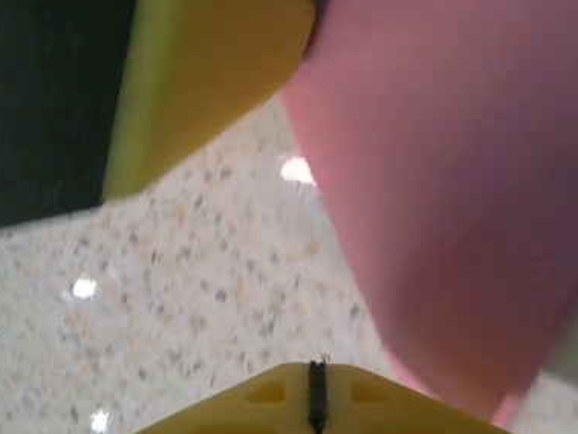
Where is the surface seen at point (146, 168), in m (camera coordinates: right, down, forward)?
(-0.018, -0.006, 0.075)

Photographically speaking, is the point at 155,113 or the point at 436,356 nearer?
the point at 155,113

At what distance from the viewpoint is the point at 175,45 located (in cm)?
6.5

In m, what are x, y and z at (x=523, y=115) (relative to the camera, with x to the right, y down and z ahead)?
(0.033, -0.014, 0.082)

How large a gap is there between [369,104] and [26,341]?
15.5 cm

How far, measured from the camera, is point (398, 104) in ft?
0.304

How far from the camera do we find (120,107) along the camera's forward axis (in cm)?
6.8

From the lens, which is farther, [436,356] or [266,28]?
[436,356]

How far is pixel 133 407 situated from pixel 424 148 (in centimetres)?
12.5

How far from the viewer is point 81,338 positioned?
17.9 centimetres

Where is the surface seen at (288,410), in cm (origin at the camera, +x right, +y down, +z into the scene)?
(0.0, 2.4, 7.7)

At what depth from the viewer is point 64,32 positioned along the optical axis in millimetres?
60

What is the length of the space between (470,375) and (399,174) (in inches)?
1.50

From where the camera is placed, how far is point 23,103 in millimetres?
64

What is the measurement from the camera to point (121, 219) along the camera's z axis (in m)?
0.145

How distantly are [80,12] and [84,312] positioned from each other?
127 mm

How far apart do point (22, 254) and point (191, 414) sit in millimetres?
124

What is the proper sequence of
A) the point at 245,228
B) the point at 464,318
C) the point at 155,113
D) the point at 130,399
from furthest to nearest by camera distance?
1. the point at 130,399
2. the point at 245,228
3. the point at 464,318
4. the point at 155,113

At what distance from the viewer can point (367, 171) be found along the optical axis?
0.101 m

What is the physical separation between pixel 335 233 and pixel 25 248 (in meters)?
0.108

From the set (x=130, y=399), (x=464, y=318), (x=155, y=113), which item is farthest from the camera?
(x=130, y=399)

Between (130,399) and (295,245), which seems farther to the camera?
(130,399)

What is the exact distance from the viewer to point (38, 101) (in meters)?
0.064
